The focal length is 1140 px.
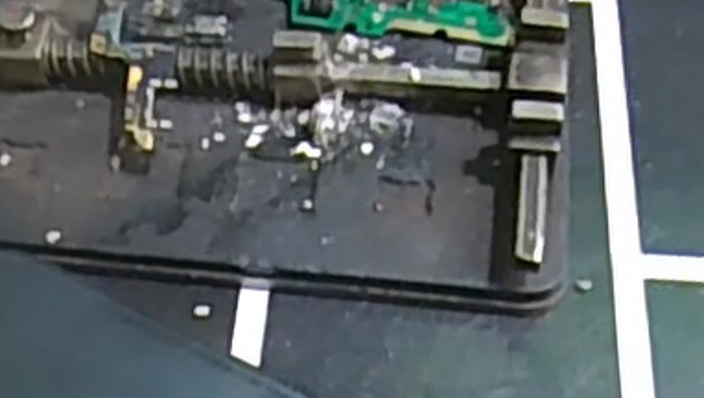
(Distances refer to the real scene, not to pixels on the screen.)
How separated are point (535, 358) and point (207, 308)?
0.203 feet

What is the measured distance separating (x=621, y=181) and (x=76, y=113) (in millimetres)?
114

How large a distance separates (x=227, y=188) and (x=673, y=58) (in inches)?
4.08

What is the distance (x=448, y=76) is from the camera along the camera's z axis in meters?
0.23

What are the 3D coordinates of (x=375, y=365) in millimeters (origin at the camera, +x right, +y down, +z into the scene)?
(4, 31, 210)

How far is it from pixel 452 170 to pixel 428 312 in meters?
0.03

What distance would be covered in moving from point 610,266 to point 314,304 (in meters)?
0.06

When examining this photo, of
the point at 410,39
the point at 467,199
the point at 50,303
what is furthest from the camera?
the point at 410,39

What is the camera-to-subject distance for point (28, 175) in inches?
8.97

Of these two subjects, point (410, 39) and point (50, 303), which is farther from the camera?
point (410, 39)

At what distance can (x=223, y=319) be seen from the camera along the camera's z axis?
0.22 metres

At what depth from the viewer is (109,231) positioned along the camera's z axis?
0.22m

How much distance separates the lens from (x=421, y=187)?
0.746 feet

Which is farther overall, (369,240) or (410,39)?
(410,39)

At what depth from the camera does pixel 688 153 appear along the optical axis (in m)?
0.24

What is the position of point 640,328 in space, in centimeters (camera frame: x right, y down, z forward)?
(5.3, 2.4, 21.6)

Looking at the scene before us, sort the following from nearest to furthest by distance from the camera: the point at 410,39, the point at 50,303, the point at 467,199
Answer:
the point at 50,303, the point at 467,199, the point at 410,39

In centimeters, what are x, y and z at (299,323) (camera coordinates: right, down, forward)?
(-1.0, 2.4, 21.5)

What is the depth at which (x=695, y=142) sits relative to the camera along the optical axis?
9.61 inches

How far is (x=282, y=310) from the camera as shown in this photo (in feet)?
0.71

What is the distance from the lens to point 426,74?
9.14 inches

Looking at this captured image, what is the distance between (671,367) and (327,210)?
0.07 metres
